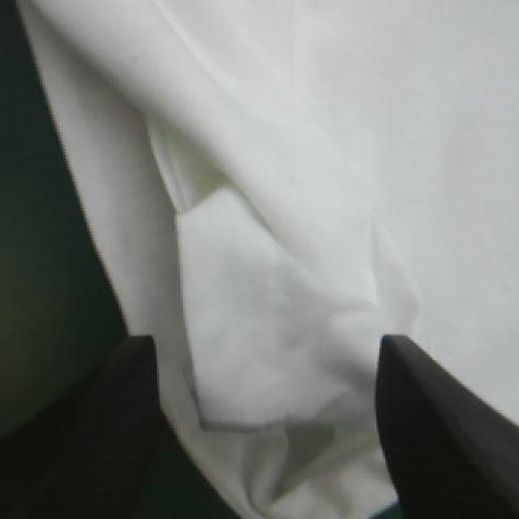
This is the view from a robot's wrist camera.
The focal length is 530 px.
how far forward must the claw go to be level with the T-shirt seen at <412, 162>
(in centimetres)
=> 6.6 cm
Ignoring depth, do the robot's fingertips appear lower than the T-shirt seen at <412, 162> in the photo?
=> yes
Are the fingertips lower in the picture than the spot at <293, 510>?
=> no
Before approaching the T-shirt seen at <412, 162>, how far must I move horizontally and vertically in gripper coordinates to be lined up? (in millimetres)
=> 45 mm right, 33 mm up
